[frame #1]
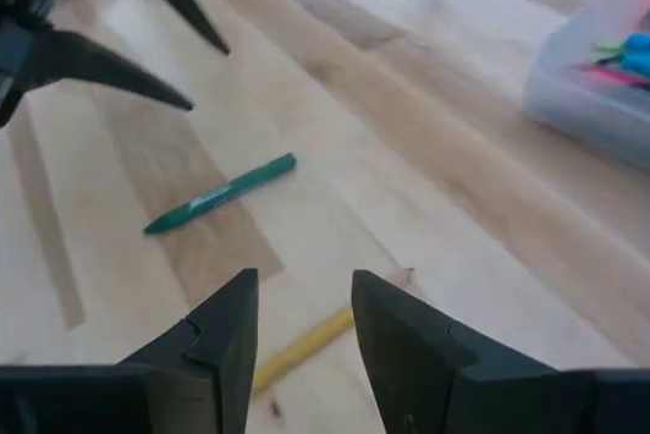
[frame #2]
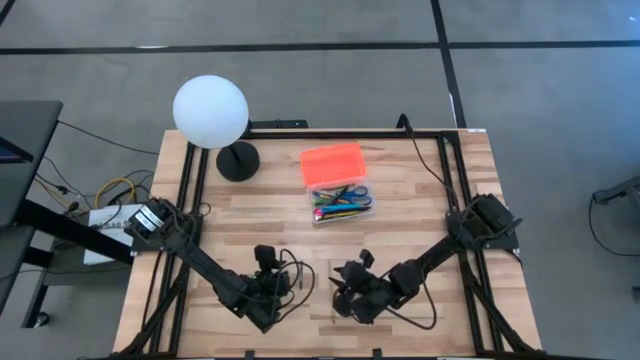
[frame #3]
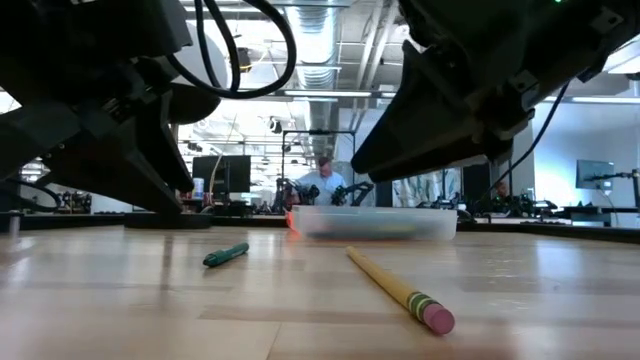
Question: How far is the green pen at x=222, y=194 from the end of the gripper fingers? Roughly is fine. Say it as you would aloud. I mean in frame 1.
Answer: Four inches

